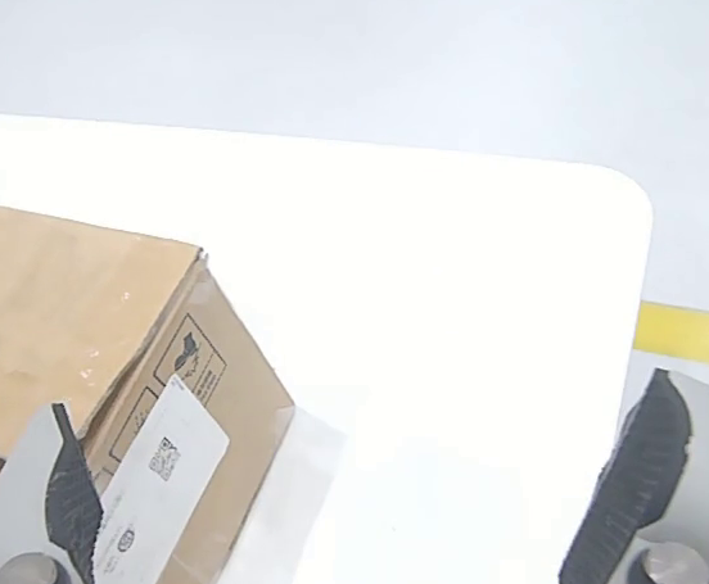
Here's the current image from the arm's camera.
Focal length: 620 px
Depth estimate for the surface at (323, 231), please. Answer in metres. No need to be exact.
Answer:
0.50 m
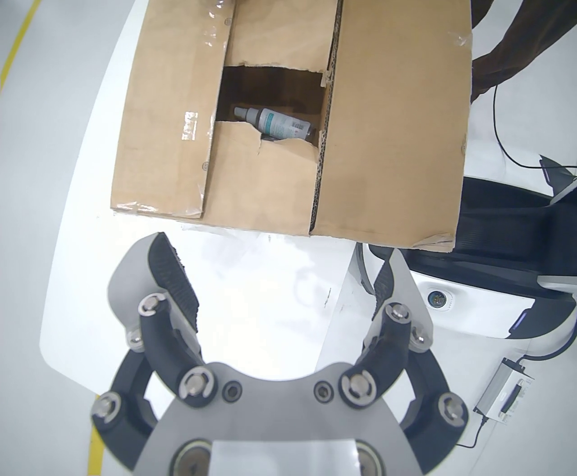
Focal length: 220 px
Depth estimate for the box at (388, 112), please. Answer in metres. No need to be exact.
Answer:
0.19 m
